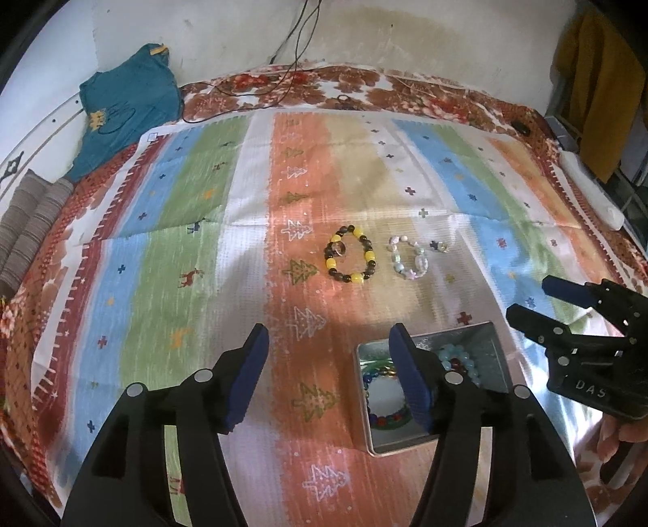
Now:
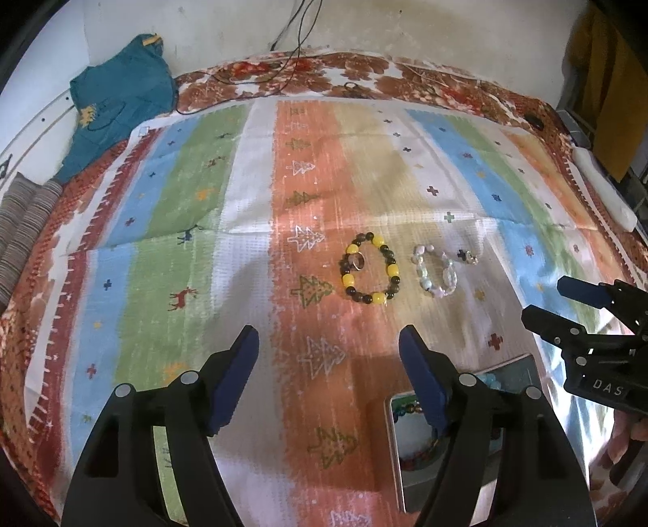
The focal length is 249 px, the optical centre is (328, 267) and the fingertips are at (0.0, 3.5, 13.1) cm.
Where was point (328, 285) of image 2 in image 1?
[313, 267]
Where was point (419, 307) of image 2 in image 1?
[393, 287]
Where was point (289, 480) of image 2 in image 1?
[274, 431]
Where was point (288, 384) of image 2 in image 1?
[276, 344]
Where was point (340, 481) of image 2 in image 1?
[320, 435]
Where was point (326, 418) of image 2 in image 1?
[308, 375]
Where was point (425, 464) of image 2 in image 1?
[397, 424]
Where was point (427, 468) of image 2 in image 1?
[399, 429]
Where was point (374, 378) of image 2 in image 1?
[351, 343]
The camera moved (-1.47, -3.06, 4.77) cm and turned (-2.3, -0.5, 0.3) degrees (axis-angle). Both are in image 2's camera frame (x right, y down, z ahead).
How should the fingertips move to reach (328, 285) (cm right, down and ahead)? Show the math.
Same point in image 1: (313, 267)
Lens distortion: small
With the camera's turn undone = (313, 267) rotated by (2.3, 0.5, -0.3) degrees = (315, 257)
Parallax in y = 257 - 285 = -28 px
Pixels from centre = 257 - 267 = -10 px
Depth = (focal length · move down - pixels from centre · move ahead) / parallax = (249 · (-3.06) - (-10) · 4.77) / (-28) = (-761.94 - (-47.7)) / (-28) = -714.24 / (-28) = 25.5 cm
Right of the camera = (x - centre x) · depth / focal length = (328 - 328) · 25.5 / 249 = 0.0 cm
Down from the camera = (y - centre y) · depth / focal length = (285 - 267) · 25.5 / 249 = 1.8 cm
From the fingertips = (right, down, depth) - fingertips = (0.0, 1.8, 25.5) - (0.0, 3.5, 13.1) = (0.0, -1.7, 12.4) cm
Between the fingers? no
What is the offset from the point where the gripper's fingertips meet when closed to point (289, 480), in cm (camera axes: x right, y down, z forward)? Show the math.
Same point in image 1: (274, 431)
Lens distortion: too large to triangulate
Depth by eye ≈ 14.4 cm
Right of the camera ≈ -3.1 cm
Down from the camera ≈ 17.1 cm
From the fingertips = (right, down, depth) - fingertips = (-3.1, 17.1, 14.4) - (0.0, 3.5, 13.1) = (-3.1, 13.6, 1.3) cm
Between the fingers? no
